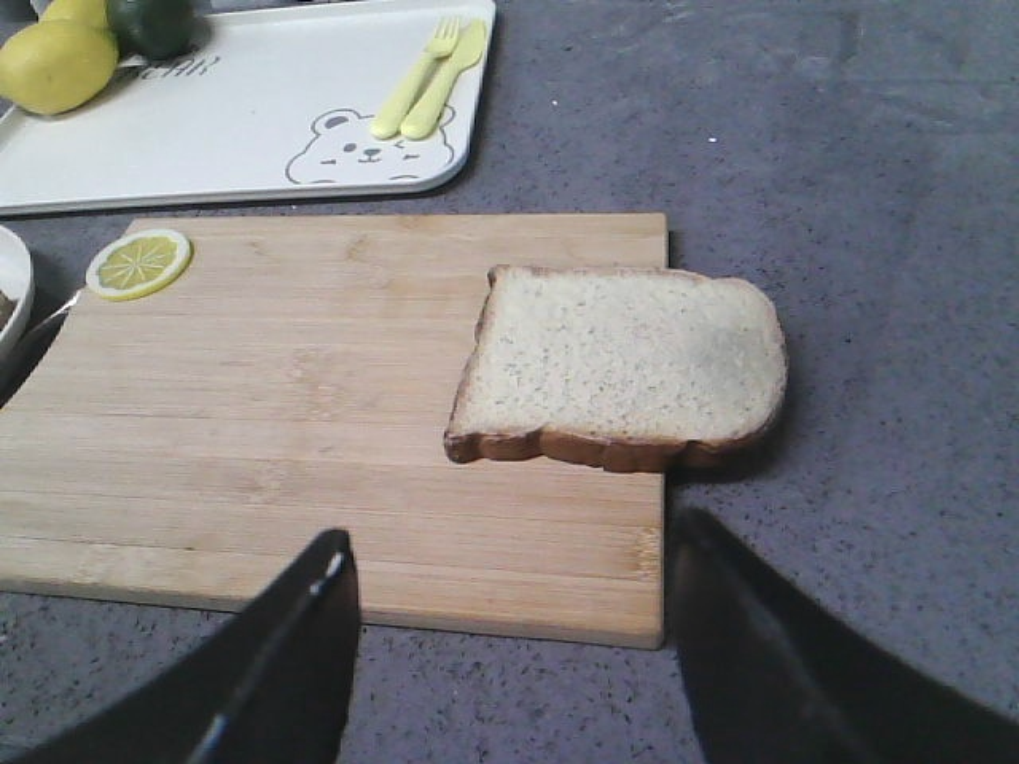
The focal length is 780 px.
Query: To bring the tray seen at (260,115) to the middle of the view, should the viewport pan right or left?
Result: Left.
Query: To move the wooden board seen at (245,409) away from the middle of the image, do I slide it right or left?
Result: Left.
